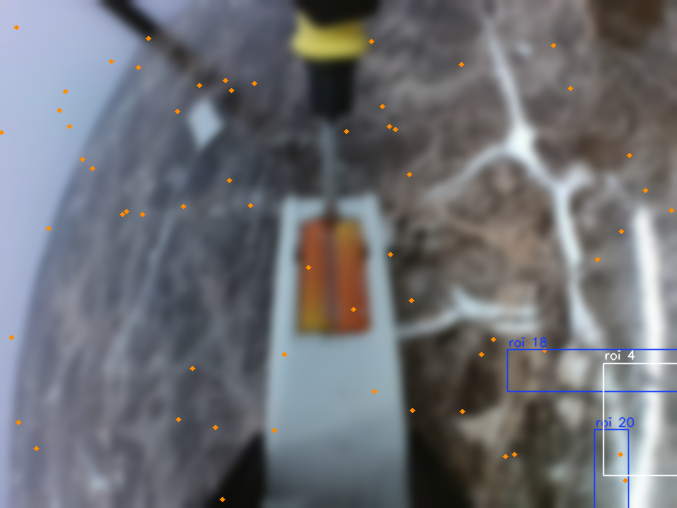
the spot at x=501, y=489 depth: 9 cm
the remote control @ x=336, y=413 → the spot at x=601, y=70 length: 17 cm
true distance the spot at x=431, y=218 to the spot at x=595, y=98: 9 cm
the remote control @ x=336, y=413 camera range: 8 cm
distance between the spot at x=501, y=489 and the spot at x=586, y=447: 3 cm
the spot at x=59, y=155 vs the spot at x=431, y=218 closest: the spot at x=431, y=218
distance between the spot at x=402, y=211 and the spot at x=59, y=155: 59 cm
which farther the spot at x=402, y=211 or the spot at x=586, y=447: the spot at x=402, y=211
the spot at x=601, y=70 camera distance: 11 cm
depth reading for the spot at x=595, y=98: 11 cm
